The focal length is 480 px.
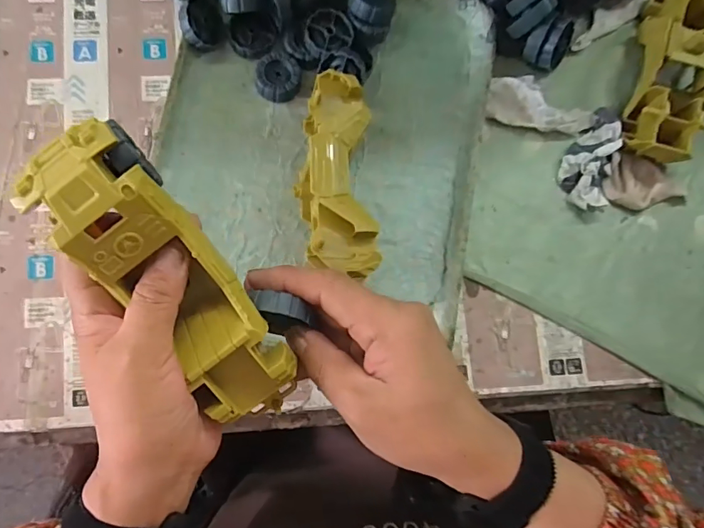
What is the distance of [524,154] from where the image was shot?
45.2 centimetres

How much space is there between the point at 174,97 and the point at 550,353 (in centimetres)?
37.2

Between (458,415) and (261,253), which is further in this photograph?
(261,253)

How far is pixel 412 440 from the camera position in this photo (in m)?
0.233

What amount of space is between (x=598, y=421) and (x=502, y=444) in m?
1.013

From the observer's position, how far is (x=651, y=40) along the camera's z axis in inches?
18.04

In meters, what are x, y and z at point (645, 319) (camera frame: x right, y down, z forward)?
(0.241, 0.051, 0.434)

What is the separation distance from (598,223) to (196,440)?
379 mm

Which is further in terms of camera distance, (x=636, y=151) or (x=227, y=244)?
(x=636, y=151)

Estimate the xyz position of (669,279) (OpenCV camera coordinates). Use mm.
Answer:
(262, 17, 443)

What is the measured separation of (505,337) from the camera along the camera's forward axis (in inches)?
16.16

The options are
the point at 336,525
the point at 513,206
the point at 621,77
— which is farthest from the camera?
the point at 621,77

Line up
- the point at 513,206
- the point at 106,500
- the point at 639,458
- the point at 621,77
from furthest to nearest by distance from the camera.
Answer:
the point at 621,77
the point at 513,206
the point at 639,458
the point at 106,500

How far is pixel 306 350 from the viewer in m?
0.260

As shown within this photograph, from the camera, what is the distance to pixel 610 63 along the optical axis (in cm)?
48.9

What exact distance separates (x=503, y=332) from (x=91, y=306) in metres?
0.317

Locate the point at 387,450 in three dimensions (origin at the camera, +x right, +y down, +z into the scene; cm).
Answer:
(1.7, 9.6, 23.8)

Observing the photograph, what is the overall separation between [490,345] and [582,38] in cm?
29.0

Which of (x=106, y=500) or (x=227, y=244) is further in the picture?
(x=227, y=244)

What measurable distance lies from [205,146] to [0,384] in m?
0.248

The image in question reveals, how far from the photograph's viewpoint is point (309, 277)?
0.251 metres

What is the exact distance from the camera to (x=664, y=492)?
0.275m

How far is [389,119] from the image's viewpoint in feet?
1.420
